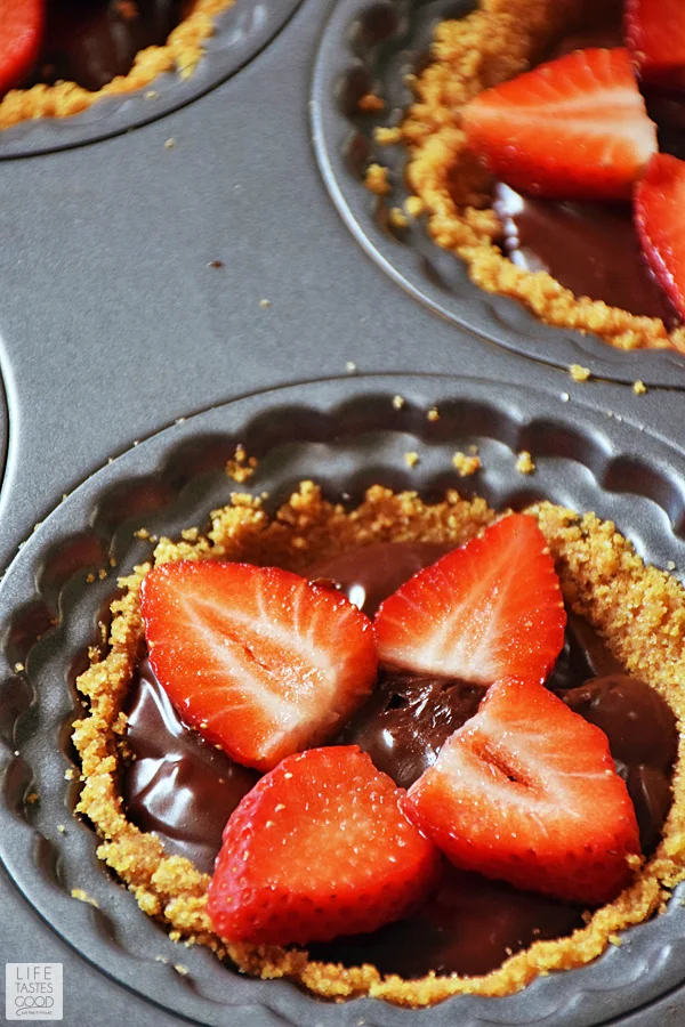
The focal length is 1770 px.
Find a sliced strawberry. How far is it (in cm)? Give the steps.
Location: (255, 656)
Edge pixels: (140, 599), (357, 704)
Apparent span = √((357 - 140)² + (704 - 599)²) = 241 px
True span ≈ 3.2 cm
Depth = focal length · true span / apparent span = 1770 · 3.2 / 241 = 23.5 cm
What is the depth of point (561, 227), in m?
0.28
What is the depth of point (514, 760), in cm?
22.1
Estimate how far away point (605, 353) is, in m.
0.26
